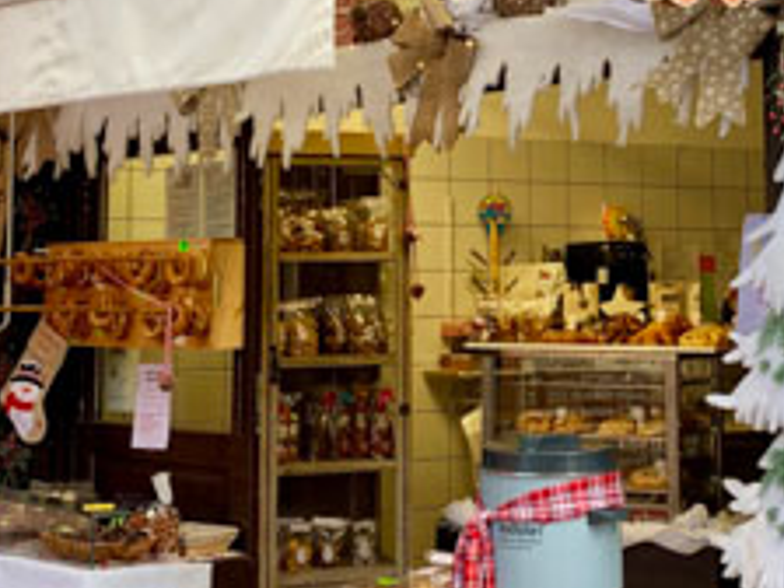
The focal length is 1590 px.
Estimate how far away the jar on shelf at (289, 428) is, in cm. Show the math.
Opposite edges: (288, 393), (290, 463)
True size ≈ 28.2 cm
Apparent size = √((290 − 288)² + (463 − 393)²) = 70 px
Distance = focal length × true size ÷ apparent size = 1590 × 28.2 ÷ 70 = 640.5 cm
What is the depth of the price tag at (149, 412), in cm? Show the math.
Opposite edges: (155, 362), (150, 452)
True size ≈ 36.8 cm
Apparent size = √((155 − 150)² + (452 − 362)²) = 90 px
Distance = focal length × true size ÷ apparent size = 1590 × 36.8 ÷ 90 = 650.1 cm
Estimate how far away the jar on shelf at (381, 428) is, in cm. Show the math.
Opposite edges: (381, 386), (381, 461)
True size ≈ 31.1 cm
Apparent size = 461 − 386 = 75 px
Distance = focal length × true size ÷ apparent size = 1590 × 31.1 ÷ 75 = 659.3 cm
